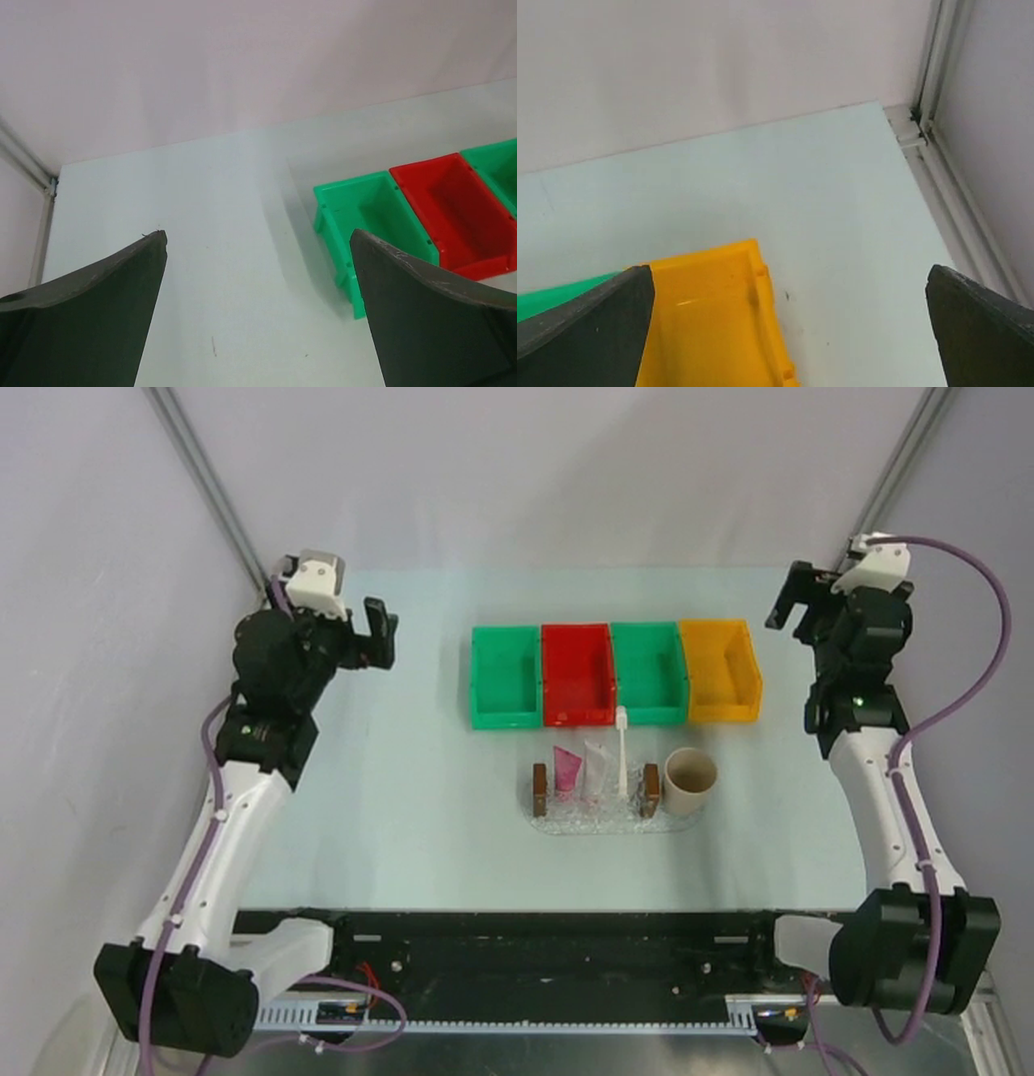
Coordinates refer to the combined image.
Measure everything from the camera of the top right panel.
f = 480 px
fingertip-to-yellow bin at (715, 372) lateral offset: 70 mm left.
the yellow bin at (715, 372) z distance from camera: 435 mm.
